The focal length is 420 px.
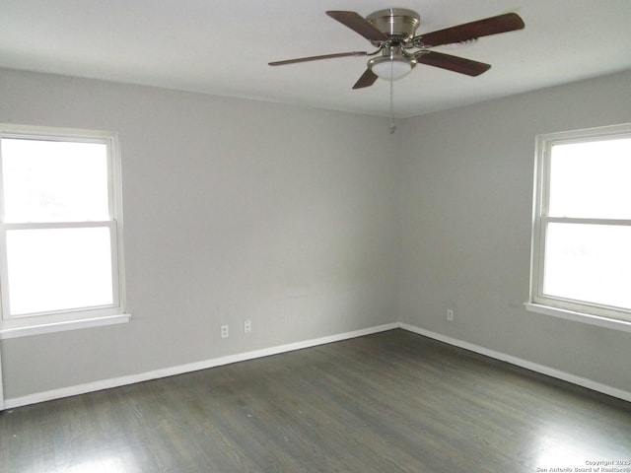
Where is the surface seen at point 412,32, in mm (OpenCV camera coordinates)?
(494, -1041, 2148)

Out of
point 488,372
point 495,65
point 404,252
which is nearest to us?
point 495,65

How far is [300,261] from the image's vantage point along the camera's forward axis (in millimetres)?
4320

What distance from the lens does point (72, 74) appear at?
313 cm

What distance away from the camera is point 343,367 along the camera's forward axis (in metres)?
3.88

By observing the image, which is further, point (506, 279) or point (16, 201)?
point (506, 279)

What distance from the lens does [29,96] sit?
304 cm

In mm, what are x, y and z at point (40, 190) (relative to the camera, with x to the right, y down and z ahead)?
(-2076, -347, 3191)

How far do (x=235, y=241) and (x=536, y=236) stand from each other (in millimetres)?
2721

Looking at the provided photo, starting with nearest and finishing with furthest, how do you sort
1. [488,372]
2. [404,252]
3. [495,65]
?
[495,65], [488,372], [404,252]

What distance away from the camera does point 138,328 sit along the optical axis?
138 inches

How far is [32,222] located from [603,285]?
4.46m

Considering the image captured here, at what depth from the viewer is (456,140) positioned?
4336 millimetres

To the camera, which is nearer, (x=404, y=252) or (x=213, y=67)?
(x=213, y=67)

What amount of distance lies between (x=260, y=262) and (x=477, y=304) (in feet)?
7.22

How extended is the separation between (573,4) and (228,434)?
3.07 metres

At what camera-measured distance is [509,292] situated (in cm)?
394

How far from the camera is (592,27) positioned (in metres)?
2.28

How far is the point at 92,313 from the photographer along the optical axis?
11.1ft

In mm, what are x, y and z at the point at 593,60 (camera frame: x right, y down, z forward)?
(1869, -1185, 2842)

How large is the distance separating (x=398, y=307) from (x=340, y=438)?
8.55 feet

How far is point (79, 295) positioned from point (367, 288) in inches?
113

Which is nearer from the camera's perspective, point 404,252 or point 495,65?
point 495,65
